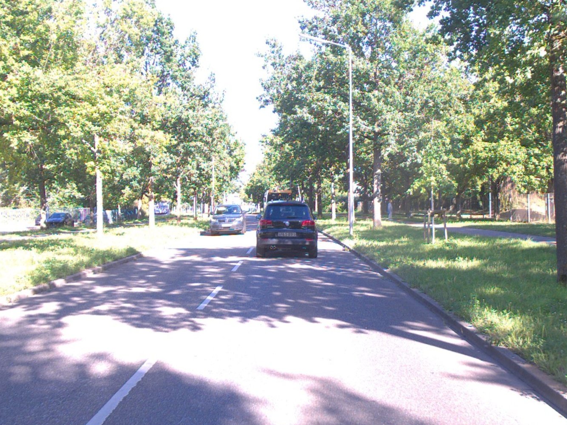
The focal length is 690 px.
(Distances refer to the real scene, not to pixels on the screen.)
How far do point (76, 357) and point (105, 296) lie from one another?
5.30 metres

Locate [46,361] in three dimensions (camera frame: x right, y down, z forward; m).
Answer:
(-2.37, 1.42, 7.01)

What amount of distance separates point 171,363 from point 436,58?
28.0 metres

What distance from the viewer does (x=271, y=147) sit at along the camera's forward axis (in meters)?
71.3

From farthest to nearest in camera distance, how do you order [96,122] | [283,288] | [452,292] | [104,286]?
[96,122], [104,286], [283,288], [452,292]

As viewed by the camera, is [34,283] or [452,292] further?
[34,283]

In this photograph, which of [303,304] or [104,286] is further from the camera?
[104,286]

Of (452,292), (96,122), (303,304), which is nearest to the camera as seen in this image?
(452,292)

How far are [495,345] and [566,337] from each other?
28.4 inches

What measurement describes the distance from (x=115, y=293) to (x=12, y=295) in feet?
5.71

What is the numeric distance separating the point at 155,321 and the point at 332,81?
101 ft

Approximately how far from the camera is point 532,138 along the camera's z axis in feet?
138

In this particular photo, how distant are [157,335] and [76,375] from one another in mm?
1827

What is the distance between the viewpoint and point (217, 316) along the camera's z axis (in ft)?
31.7

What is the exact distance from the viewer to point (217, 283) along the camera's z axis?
13778 millimetres

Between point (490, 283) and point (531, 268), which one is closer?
point (490, 283)

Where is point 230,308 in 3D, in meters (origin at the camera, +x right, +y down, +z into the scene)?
(-0.80, 1.37, 10.46)

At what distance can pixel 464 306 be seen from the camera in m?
9.11

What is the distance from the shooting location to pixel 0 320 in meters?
10.0

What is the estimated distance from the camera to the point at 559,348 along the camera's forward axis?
21.0ft

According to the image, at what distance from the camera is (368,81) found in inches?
1380

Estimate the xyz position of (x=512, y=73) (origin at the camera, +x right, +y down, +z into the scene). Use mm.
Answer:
(4198, -2429, 12415)

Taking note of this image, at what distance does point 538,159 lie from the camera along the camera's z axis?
3995cm
